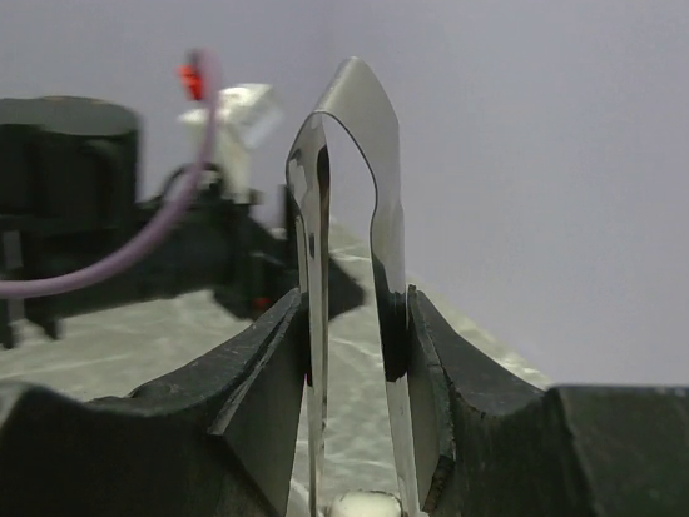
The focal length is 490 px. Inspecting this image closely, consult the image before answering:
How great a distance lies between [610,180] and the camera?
477 millimetres

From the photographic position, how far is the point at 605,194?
1.593ft

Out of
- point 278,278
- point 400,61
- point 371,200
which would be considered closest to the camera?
point 278,278

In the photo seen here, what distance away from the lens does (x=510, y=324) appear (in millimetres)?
637

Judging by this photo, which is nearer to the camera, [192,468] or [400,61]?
[192,468]

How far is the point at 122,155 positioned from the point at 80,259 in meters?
0.064

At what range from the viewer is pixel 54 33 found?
53.1cm

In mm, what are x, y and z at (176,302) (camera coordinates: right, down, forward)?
(-224, 58, 672)

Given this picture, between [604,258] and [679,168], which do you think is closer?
[679,168]

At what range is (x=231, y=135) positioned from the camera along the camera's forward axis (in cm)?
30.2

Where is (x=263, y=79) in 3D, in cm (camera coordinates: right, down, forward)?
(-11.7, -26.2, 71.6)

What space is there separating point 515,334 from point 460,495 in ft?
2.015

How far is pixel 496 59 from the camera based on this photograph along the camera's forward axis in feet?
1.745

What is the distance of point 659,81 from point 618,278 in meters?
0.202

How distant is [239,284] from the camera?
1.090 ft

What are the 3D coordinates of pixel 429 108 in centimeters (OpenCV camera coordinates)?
(11.1, -19.7, 63.3)

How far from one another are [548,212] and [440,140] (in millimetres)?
173

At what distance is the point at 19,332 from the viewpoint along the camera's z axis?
0.264m

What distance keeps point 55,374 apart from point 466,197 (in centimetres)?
52.7

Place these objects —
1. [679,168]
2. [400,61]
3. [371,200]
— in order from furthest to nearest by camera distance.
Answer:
1. [371,200]
2. [400,61]
3. [679,168]

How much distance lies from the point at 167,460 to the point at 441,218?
0.645m

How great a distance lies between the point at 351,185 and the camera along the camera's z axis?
2.666 feet

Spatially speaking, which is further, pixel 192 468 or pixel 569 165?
pixel 569 165
